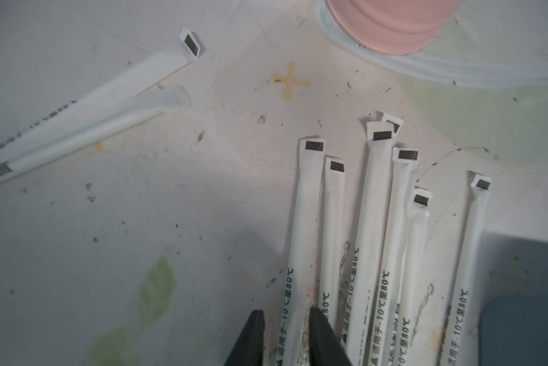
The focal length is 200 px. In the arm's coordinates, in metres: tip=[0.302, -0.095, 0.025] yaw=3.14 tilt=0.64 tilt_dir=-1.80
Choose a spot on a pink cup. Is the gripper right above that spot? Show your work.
Pink cup: at (392, 27)
Spot straight below the gripper: (281, 301)
Error right in the picture ≈ 0.064 m
Error up in the picture ≈ 0.144 m
Picture right, in the arm's axes = (cos(yaw), sin(yaw)) = (cos(3.14), sin(3.14)) = (-1.000, 0.002)
Picture up, in the arm's axes = (-sin(yaw), cos(yaw)) = (-0.002, -1.000)
Move = error right · picture right + error up · picture up = 0.064 · (-1.000, 0.002) + 0.144 · (-0.002, -1.000) = (-0.064, -0.144) m
Target = tip + move = (0.302, -0.095) + (-0.064, -0.144) = (0.238, -0.239) m
Distance to move = √((-0.064)² + (-0.144)²) = 0.158 m
Lined up (within 0.02 m)? 0.158 ≥ 0.02, so no
